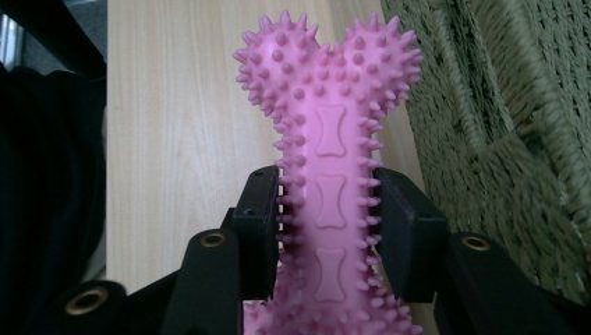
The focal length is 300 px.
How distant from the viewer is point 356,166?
0.076m

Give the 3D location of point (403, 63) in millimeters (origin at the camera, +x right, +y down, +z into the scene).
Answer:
(28, -27, 77)

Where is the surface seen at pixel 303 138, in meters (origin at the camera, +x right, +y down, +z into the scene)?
(0.002, -0.007, 0.077)

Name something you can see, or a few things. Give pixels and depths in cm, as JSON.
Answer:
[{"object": "pink spiky bone toy", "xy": [328, 140], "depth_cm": 7.6}]

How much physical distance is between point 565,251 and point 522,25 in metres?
0.076

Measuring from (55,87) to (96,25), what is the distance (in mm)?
1066

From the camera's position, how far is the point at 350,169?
0.249 ft

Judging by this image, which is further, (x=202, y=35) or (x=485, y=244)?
(x=202, y=35)

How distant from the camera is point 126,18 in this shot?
274mm

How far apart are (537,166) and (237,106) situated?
7.71 inches

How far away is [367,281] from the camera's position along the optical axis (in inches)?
2.89

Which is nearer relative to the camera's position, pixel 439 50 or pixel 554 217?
pixel 554 217

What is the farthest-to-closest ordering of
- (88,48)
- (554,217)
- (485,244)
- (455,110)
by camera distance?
(88,48)
(455,110)
(554,217)
(485,244)

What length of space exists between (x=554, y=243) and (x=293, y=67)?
4.03 inches

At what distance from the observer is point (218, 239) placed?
0.215ft

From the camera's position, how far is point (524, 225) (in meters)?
0.112

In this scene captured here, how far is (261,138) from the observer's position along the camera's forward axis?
23.4 centimetres

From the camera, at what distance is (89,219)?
0.303 metres
